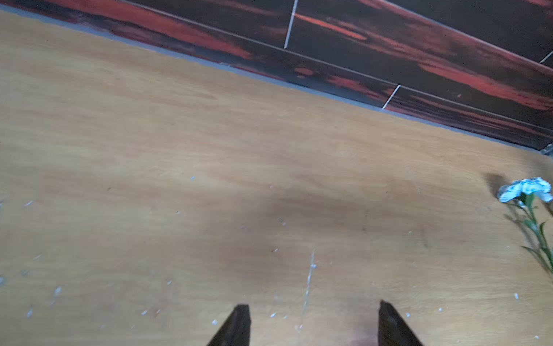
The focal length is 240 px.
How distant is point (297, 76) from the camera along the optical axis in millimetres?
430

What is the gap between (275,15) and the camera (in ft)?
1.175

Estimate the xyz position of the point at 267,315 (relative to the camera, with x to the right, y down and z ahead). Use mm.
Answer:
(-6, 123, 225)

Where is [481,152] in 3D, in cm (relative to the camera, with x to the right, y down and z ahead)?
(42.9, -4.0, 45.7)

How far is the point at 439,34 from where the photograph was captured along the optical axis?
0.358 meters

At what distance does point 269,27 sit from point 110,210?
0.300 m

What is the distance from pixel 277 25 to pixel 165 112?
197 millimetres

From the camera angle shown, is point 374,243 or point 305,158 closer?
point 374,243

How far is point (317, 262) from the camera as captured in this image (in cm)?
26.2

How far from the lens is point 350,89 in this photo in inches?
17.45

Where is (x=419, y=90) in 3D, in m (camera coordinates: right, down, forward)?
(0.275, -0.149, 0.438)

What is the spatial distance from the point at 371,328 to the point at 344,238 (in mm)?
90

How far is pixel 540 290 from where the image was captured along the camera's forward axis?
301mm

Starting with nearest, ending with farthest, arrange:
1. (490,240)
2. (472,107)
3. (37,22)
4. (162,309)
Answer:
(162,309) < (490,240) < (37,22) < (472,107)

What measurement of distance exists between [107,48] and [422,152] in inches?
20.29

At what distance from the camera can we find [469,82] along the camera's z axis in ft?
1.377

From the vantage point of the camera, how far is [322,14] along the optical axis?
0.352 meters

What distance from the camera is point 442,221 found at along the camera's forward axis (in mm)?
334

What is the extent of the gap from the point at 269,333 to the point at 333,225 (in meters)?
0.129

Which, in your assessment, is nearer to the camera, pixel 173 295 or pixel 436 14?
pixel 173 295

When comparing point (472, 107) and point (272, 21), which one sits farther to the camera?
point (472, 107)

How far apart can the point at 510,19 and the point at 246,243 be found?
0.494 meters

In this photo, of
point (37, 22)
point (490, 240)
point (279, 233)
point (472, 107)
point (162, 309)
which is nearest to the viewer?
point (162, 309)
